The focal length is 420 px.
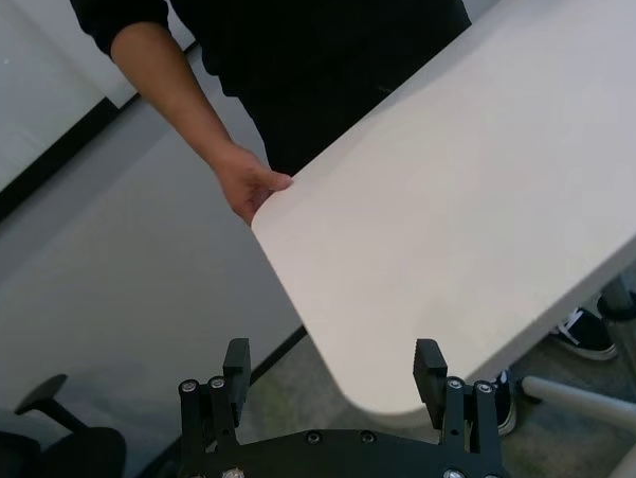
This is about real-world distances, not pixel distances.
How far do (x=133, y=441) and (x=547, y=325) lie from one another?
166.6 cm

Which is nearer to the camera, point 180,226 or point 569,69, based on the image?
point 569,69

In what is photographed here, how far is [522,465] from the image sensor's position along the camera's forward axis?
867 mm

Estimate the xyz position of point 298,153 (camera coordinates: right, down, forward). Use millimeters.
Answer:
(-32, -140, 681)

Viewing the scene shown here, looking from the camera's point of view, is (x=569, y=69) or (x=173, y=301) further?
(x=173, y=301)

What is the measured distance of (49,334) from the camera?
1262 millimetres

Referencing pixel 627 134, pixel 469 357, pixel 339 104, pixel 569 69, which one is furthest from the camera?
pixel 339 104

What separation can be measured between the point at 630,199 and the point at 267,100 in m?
0.503

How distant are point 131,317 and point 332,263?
1.188 m

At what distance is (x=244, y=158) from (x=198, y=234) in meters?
0.854

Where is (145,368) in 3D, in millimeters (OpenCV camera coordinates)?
(-603, 451, 1419)

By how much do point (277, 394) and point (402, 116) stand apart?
1.206 m

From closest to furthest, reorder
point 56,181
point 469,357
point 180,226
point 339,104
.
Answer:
point 469,357 < point 339,104 < point 56,181 < point 180,226

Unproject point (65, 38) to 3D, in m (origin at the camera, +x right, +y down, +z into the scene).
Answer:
(-0.638, -0.505, 1.028)

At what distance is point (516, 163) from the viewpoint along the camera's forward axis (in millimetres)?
308

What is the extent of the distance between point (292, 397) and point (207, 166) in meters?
0.811

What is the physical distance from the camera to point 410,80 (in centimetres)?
55.6

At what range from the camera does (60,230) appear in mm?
1175

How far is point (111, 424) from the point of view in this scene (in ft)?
4.730

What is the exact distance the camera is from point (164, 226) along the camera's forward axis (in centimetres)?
128.4

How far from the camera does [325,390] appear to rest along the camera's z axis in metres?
1.331

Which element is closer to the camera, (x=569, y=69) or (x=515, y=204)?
(x=515, y=204)

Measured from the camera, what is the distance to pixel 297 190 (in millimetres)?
516
